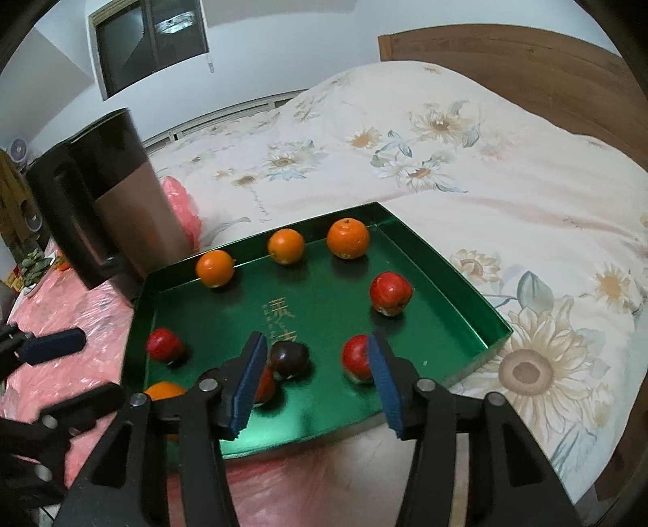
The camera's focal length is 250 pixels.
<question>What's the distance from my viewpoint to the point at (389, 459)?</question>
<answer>That's 12.0 cm.</answer>
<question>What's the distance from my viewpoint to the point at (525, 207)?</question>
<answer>That's 25.9 cm.</answer>
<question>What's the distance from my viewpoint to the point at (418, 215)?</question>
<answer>That's 29.8 cm.</answer>
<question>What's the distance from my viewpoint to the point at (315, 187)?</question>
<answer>That's 38.7 cm.</answer>
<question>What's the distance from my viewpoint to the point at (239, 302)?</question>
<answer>That's 23.9 cm.</answer>
